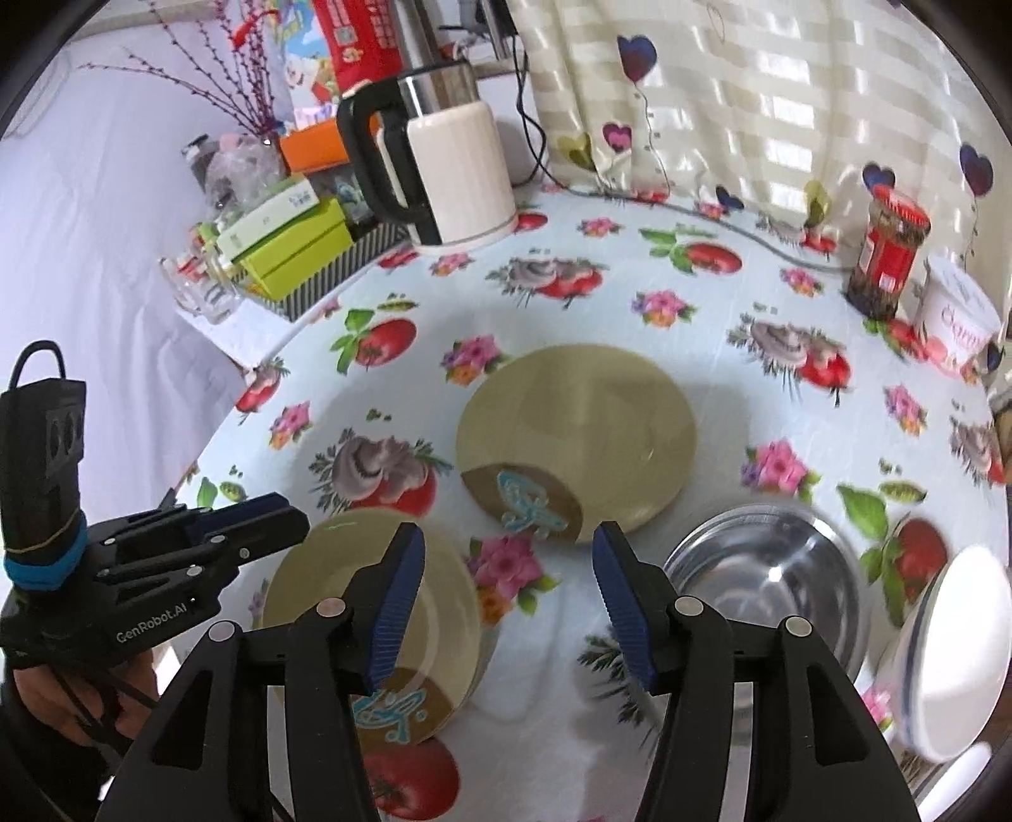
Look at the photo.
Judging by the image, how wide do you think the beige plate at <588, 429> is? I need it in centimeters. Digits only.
14.8

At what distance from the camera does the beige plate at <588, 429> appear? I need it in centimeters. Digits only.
24.8

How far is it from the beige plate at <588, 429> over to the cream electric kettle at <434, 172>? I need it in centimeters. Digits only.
32.7

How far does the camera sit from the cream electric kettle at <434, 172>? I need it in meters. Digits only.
0.353

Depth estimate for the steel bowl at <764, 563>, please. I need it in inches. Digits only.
6.5

